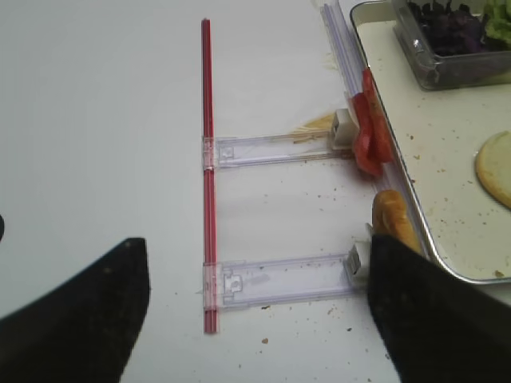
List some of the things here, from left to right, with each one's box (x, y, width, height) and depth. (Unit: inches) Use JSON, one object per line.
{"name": "red stick", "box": [201, 19, 17, 315], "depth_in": 12.4}
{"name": "clear plastic strip", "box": [204, 255, 159, 55], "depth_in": 13.0}
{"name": "clear plastic strip", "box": [204, 132, 148, 37], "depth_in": 16.0}
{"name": "clear plastic strip", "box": [321, 2, 43, 95], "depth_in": 19.4}
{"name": "white plastic block", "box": [331, 109, 27, 41], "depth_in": 14.6}
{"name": "metal tray", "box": [351, 2, 160, 282], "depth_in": 16.0}
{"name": "red tomato slice", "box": [353, 93, 29, 84], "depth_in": 13.8}
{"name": "red tomato slice", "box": [362, 68, 31, 95], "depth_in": 13.4}
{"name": "round bread bun", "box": [372, 190, 50, 64], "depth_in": 10.4}
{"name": "clear plastic container", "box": [390, 0, 121, 90], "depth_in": 16.6}
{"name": "purple lettuce", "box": [408, 0, 81, 57], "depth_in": 17.5}

